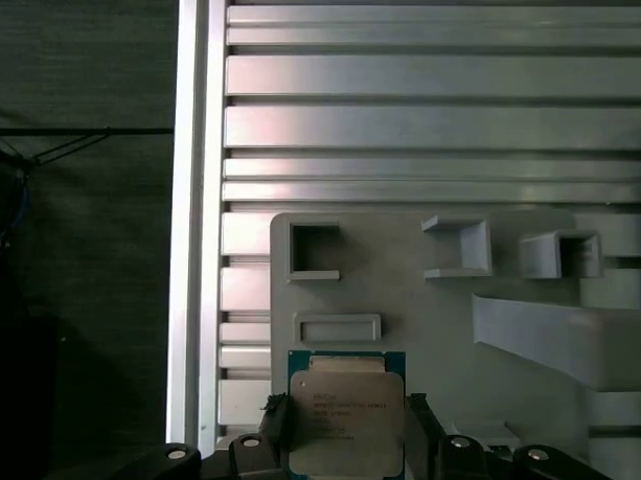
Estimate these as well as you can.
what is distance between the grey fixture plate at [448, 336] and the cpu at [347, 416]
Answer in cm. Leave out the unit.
15.6
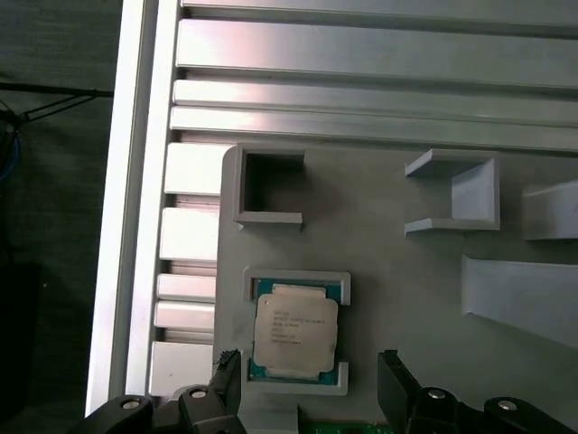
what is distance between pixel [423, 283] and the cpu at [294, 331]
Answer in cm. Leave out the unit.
7.9
